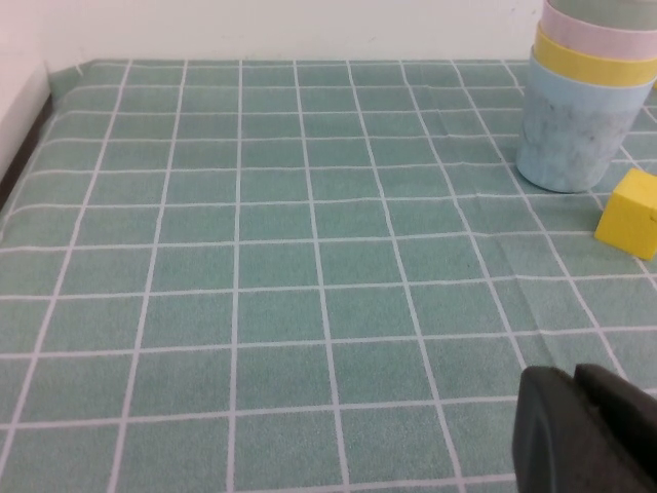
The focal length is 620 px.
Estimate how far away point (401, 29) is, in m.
0.56
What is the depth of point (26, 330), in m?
0.31
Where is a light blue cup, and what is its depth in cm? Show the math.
Position in the image: (576, 122)
Endpoints: (524, 118), (622, 140)
Span in the image = √((622 − 524)² + (140 − 118)²) = 100 px
Real span ≈ 6.2 cm
Depth = focal length × real span ÷ span in the image = 620 × 6.2 ÷ 100 = 38.4 cm
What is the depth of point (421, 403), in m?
0.29
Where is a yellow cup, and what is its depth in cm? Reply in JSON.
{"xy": [571, 64], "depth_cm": 36.4}
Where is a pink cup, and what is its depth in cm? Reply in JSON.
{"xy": [587, 38], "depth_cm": 35.1}
